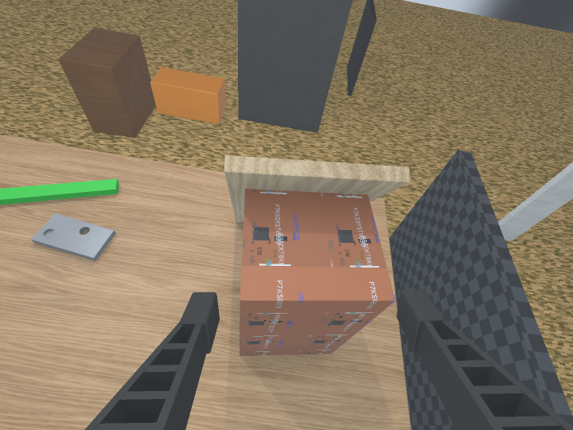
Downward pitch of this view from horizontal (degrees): 54
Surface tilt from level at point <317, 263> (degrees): 0
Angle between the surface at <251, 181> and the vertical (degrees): 26
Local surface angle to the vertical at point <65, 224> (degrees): 90
